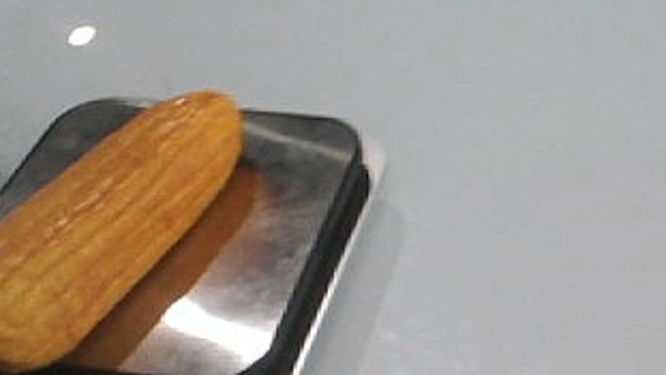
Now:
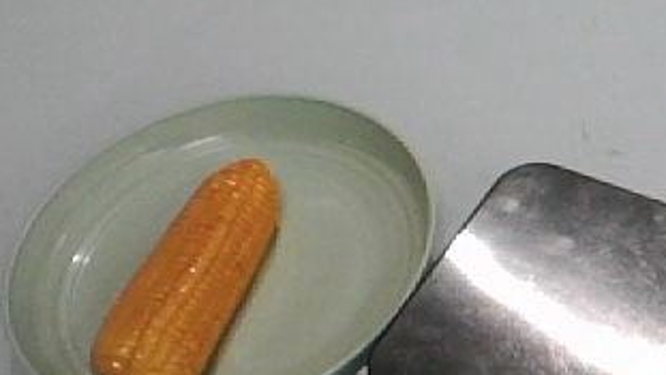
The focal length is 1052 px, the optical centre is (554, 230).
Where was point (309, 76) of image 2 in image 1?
out of view
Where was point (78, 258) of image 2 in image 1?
out of view
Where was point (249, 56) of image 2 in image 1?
out of view
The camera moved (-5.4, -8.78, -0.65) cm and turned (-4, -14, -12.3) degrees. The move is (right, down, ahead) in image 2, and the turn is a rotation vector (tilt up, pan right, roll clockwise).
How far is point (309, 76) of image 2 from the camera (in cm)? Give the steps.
In image 1: out of view, so can't triangulate
Depth by eye ≈ 61.0 cm
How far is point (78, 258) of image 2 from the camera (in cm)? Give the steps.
In image 1: out of view, so can't triangulate
Depth by eye ≈ 51.4 cm
